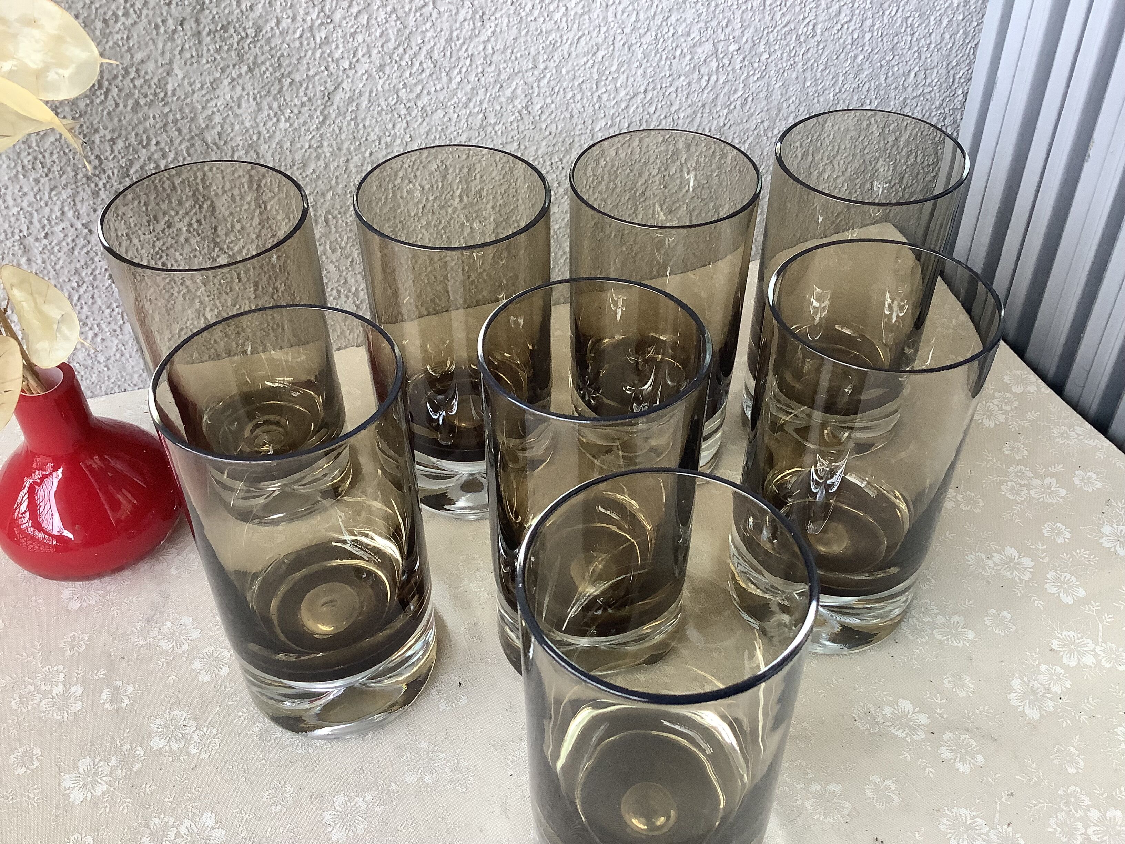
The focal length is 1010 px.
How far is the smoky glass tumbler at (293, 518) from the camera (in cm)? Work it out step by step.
Endpoints: (249, 310), (390, 716)
True size: about 14.3 cm
Size in pixels = sqrt((390 - 249)^2 + (716 - 310)^2) = 430 px
Distance from the camera = focal length * true size / size in pixels = 1010 * 14.3 / 430 = 33.6 cm
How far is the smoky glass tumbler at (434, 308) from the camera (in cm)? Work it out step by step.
Endpoints: (453, 144), (444, 513)
True size: about 15.0 cm
Size in pixels = sqrt((453 - 444)^2 + (513 - 144)^2) = 369 px
Distance from the camera = focal length * true size / size in pixels = 1010 * 15.0 / 369 = 41.1 cm
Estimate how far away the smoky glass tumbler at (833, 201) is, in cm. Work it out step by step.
Endpoints: (789, 128), (749, 416)
True size: about 12.4 cm
Size in pixels = sqrt((789 - 749)^2 + (416 - 128)^2) = 291 px
Distance from the camera = focal length * true size / size in pixels = 1010 * 12.4 / 291 = 43.0 cm
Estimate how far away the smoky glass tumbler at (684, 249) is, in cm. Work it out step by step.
Endpoints: (745, 153), (701, 463)
True size: about 13.1 cm
Size in pixels = sqrt((745 - 701)^2 + (463 - 153)^2) = 313 px
Distance from the camera = focal length * true size / size in pixels = 1010 * 13.1 / 313 = 42.3 cm
